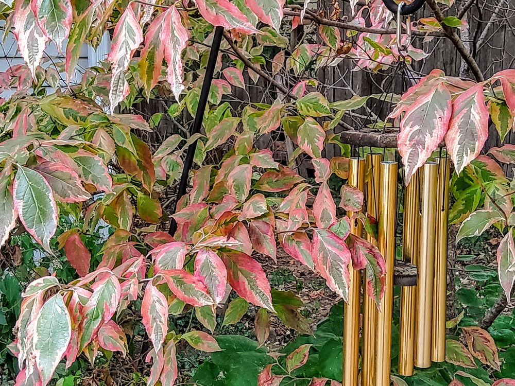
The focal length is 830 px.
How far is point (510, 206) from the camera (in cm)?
107.0
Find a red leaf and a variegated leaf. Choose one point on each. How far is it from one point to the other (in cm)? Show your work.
Red leaf: pixel (424, 127), depth ≈ 80.1 cm
Variegated leaf: pixel (122, 54), depth ≈ 82.7 cm
Gap across the image ≈ 30.6 cm
Depth gap = 82.7 - 80.1 = 2.6 cm
Distance = sqrt(gap across the image^2 + depth gap^2) = sqrt(30.6^2 + 2.6^2) = 30.7 cm
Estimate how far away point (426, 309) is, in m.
0.979
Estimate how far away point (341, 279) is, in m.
0.907
